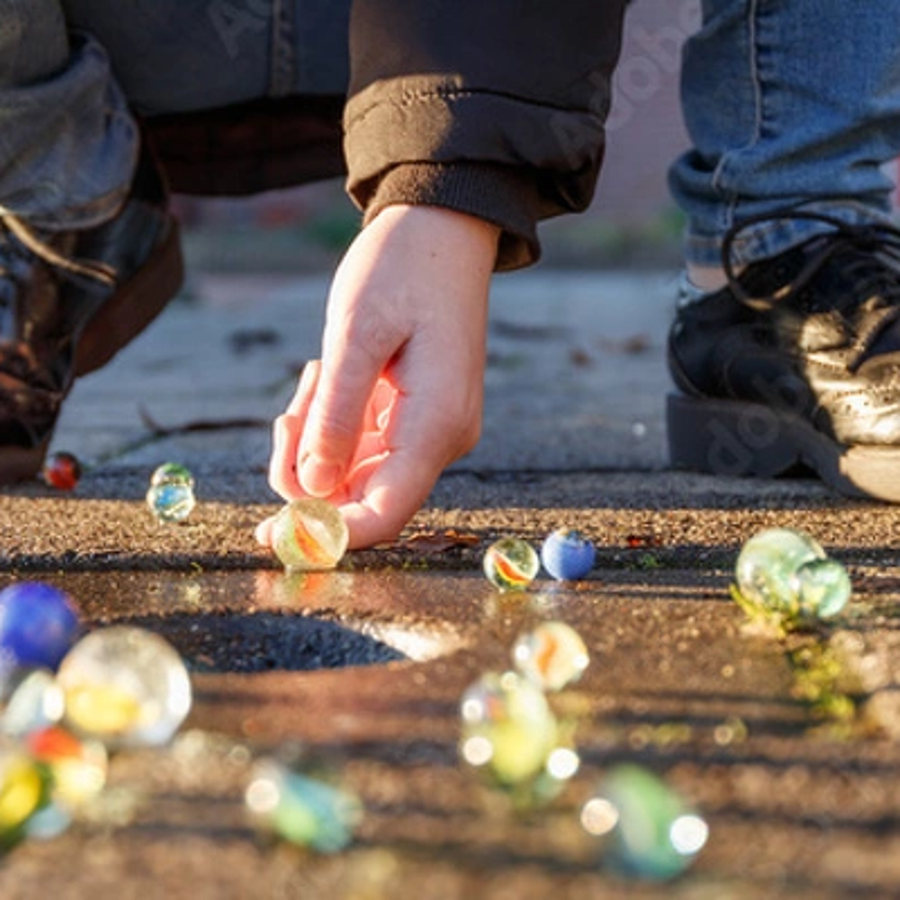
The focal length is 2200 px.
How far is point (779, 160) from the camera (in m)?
0.927
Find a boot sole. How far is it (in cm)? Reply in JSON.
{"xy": [5, 462], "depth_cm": 93.9}
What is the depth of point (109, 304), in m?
0.982
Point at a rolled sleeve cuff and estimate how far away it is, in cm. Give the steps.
Position in the image: (469, 199)
Edge pixels: (381, 176), (536, 221)
Span in pixels = sqrt((536 - 381)^2 + (221 - 176)^2) = 161 px
Actual span: about 5.6 cm
Distance = focal length * actual span / span in pixels = 2200 * 5.6 / 161 = 76.5 cm
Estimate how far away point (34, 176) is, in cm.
93.8
